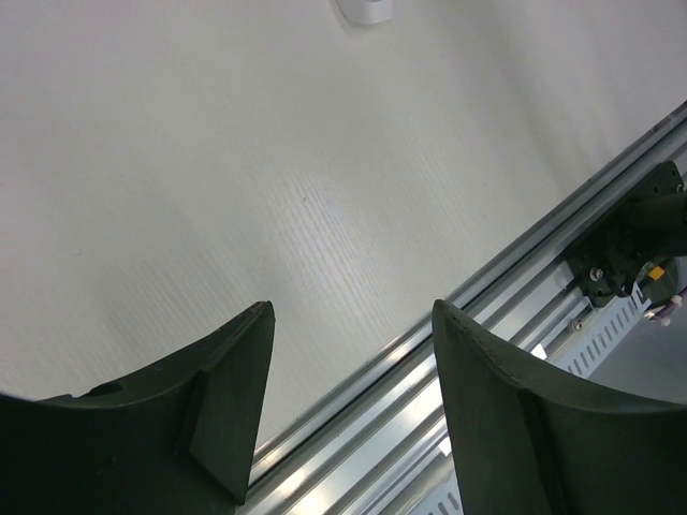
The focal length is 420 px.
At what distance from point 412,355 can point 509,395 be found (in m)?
0.263

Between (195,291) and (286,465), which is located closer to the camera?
(195,291)

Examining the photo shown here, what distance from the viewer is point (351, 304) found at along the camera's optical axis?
31.0cm

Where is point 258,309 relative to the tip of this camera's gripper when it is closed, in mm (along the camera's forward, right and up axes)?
(-15, -30, 3)

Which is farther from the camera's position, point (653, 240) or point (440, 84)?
point (653, 240)

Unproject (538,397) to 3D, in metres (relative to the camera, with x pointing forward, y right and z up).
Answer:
(0.067, 0.030, -0.022)

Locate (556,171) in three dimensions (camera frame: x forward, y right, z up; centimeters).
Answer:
(40.3, 20.1, 8.4)

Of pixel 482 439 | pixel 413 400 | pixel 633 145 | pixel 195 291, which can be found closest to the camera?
pixel 482 439

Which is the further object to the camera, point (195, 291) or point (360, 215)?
point (360, 215)

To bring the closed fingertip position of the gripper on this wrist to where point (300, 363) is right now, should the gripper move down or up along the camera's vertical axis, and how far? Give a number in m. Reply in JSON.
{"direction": "down", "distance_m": 0.054}

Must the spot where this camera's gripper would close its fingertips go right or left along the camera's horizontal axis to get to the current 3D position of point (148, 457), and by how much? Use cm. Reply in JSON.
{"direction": "left", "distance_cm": 3.0}

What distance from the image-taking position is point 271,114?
29.0 centimetres

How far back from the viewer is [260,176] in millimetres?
286

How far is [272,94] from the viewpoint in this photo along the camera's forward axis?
29.1 cm

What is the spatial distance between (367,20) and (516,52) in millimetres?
164

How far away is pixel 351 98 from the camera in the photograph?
316 millimetres

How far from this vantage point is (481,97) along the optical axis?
0.367 meters

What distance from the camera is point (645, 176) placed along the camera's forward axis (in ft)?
1.467

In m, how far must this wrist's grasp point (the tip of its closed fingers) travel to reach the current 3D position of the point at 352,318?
0.163

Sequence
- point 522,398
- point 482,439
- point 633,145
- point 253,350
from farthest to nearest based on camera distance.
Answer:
1. point 633,145
2. point 253,350
3. point 482,439
4. point 522,398

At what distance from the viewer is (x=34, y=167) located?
234 millimetres

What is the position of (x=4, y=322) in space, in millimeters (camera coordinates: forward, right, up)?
(227, -188, -35)

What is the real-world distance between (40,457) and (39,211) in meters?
0.242

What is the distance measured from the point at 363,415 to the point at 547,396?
26.2cm

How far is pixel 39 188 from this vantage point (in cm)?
23.5

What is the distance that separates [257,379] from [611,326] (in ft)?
1.366

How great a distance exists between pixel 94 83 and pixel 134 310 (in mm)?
138
